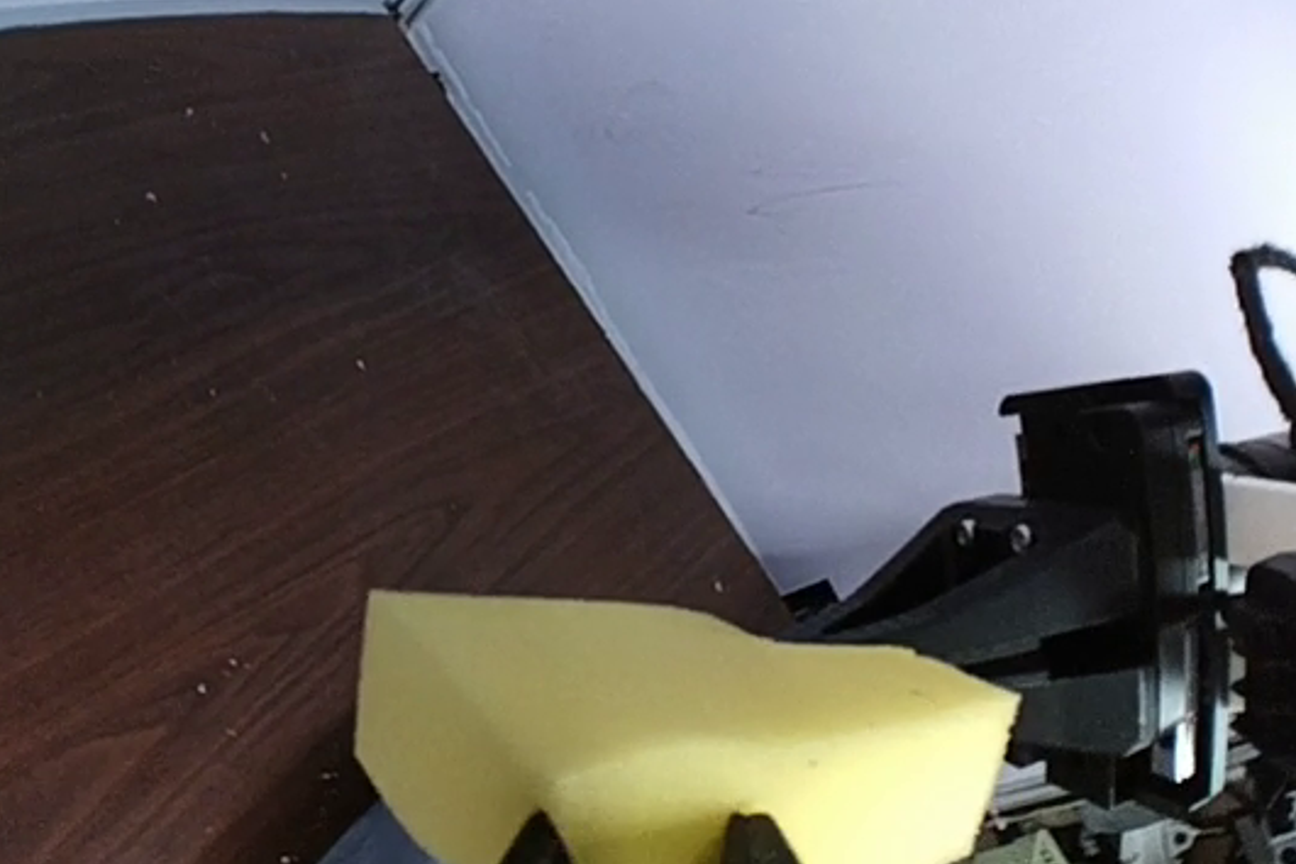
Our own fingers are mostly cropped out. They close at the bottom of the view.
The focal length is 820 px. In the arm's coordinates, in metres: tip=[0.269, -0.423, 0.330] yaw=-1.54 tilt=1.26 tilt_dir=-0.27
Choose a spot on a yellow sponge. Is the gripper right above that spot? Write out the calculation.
Yellow sponge: pixel (640, 723)
Spot straight below the gripper: (652, 850)
Gap right in the image ≈ -0.010 m
Gap up in the image ≈ 0.012 m
Image right, in the arm's axes = (cos(yaw), sin(yaw)) = (cos(-1.54), sin(-1.54)) = (0.031, -1.000)
Image up, in the arm's axes = (-sin(yaw), cos(yaw)) = (1.000, 0.031)
Move = gap right × image right + gap up × image up = -0.010 × (0.031, -1.000) + 0.012 × (1.000, 0.031) = (0.012, 0.010) m
Target = tip + move = (0.269, -0.423) + (0.012, 0.010) = (0.281, -0.413) m
Distance to move = √(0.012² + 0.010²) = 0.016 m
Lined up (within 0.02 m)? 0.016 < 0.02, so yes
